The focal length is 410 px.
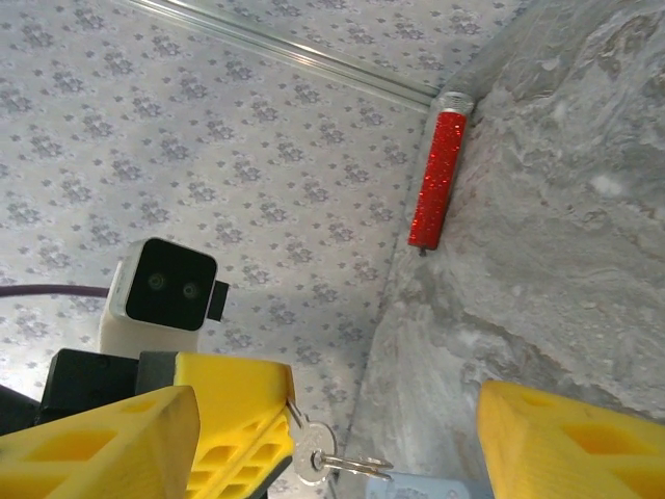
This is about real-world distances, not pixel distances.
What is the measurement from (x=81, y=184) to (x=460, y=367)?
65.7 cm

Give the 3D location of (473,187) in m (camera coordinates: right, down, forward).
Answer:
(0.171, -0.077, 0.498)

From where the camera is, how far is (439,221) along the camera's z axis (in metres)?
0.546

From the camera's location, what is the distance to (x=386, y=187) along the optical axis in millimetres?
779

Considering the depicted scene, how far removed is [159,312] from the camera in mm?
196

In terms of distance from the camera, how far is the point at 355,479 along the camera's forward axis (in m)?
0.612

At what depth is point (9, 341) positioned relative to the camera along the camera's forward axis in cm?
64.4

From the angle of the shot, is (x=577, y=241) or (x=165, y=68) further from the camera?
(x=165, y=68)

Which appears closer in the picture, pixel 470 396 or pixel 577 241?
pixel 577 241

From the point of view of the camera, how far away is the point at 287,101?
0.747 metres

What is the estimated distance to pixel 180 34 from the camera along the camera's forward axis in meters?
0.717

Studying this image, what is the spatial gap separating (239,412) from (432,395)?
380 millimetres

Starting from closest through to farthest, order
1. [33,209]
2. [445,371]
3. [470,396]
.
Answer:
[470,396] → [445,371] → [33,209]

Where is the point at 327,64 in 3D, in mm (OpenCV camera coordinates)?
(-11, -342, 748)

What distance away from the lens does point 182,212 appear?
70.6cm

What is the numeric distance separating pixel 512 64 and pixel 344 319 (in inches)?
18.99

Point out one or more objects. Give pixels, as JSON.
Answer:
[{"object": "key", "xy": [317, 456]}]

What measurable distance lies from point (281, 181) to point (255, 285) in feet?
0.635
